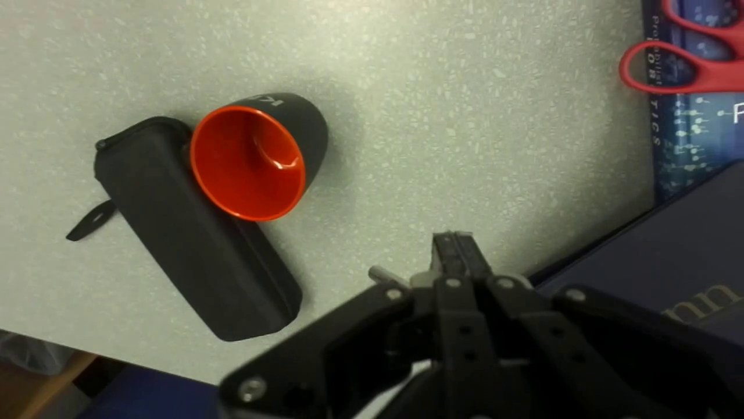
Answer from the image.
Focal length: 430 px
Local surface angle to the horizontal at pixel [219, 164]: 84 deg
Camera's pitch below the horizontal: 61 deg
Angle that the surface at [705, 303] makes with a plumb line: 88 deg
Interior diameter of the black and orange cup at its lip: 84 mm
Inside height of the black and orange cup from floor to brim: 78 mm
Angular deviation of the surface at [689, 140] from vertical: 78 deg
